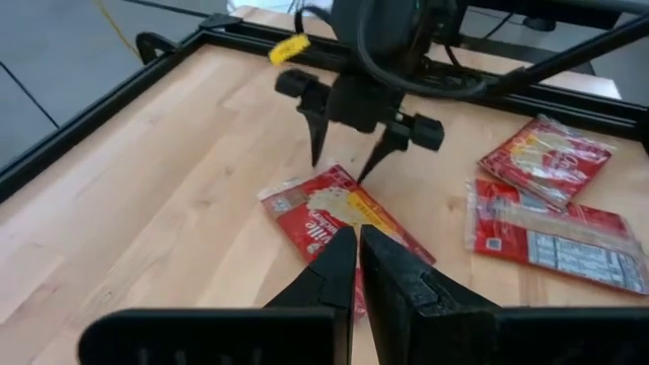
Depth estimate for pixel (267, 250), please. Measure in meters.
Close to 0.328 m.

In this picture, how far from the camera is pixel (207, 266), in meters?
Roughly 0.314 m.

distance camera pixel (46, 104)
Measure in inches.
Around 68.3 in.

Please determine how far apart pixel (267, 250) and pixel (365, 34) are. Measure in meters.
About 0.215 m, straight-line.

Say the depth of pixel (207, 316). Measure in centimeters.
Depth: 3.5 cm.

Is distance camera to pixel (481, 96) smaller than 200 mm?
nope

